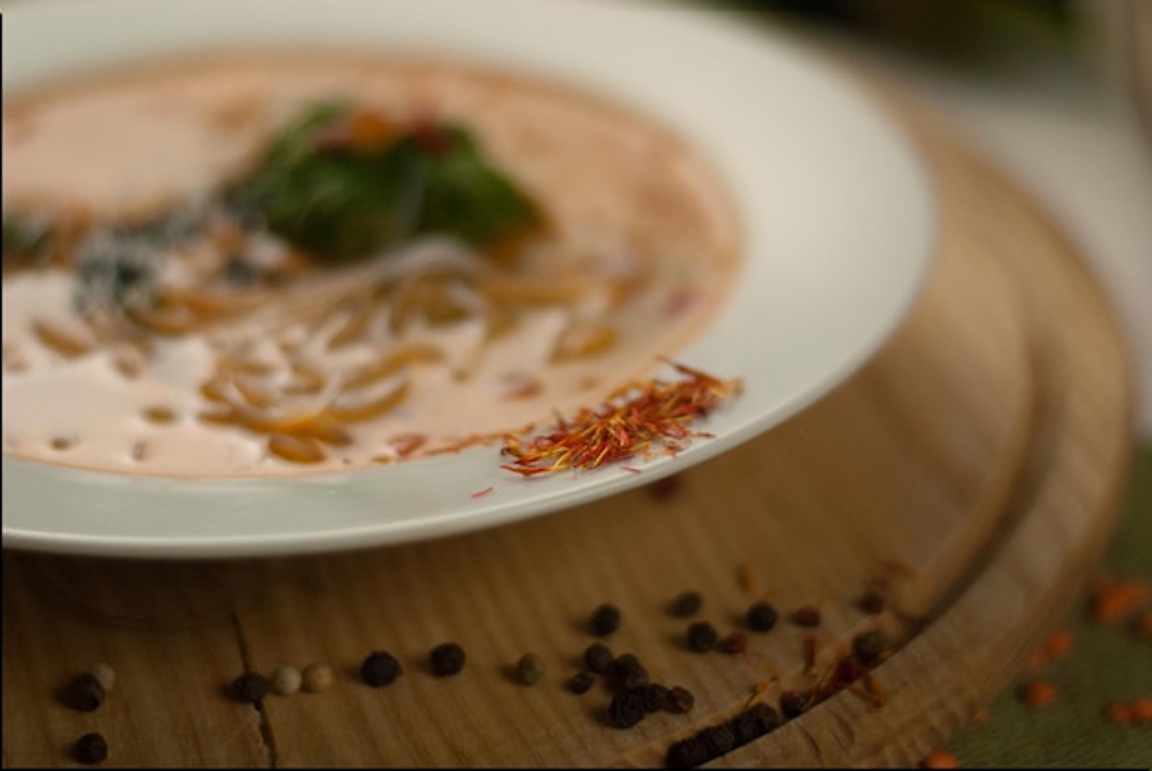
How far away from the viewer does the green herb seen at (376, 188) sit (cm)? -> 36.1
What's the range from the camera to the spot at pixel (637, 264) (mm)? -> 353
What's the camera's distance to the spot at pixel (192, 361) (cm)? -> 31.9
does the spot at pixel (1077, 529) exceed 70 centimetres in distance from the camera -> No
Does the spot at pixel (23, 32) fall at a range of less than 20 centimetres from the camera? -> No
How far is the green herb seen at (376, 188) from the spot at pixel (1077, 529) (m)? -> 0.127
